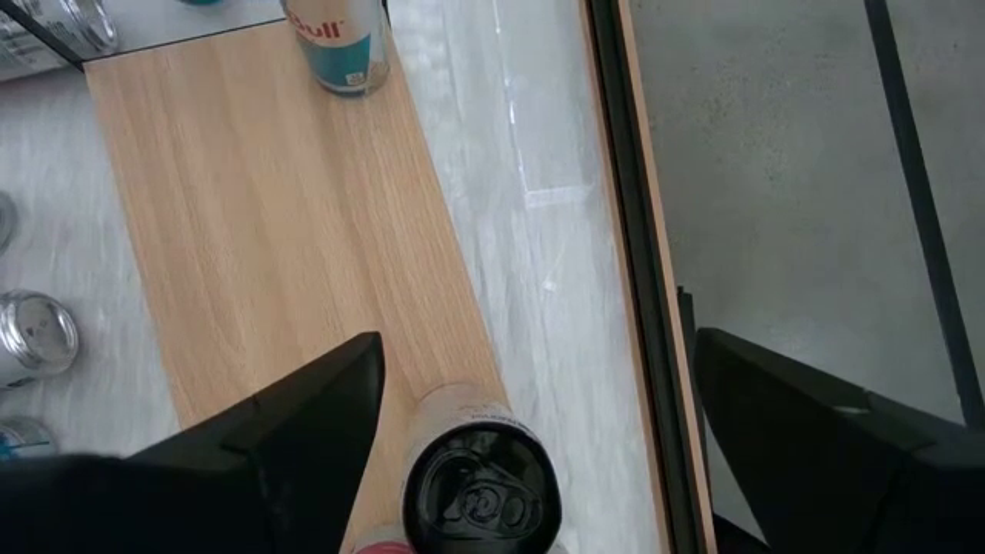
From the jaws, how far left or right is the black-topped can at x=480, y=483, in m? 0.013 m left.
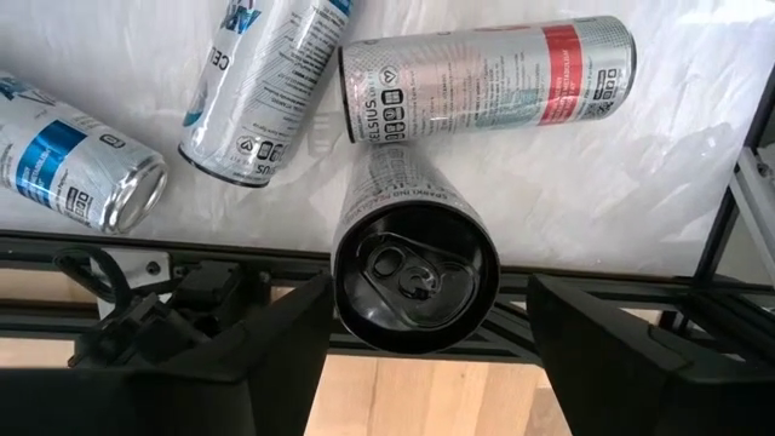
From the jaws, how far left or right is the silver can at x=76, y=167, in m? 0.175 m left.
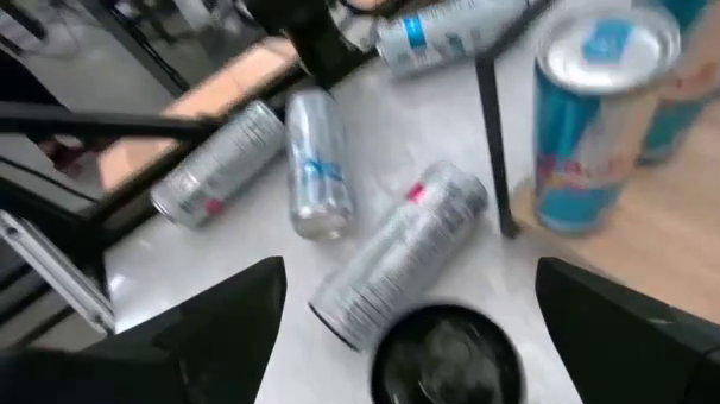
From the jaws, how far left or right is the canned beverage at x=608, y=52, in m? 0.084 m right.
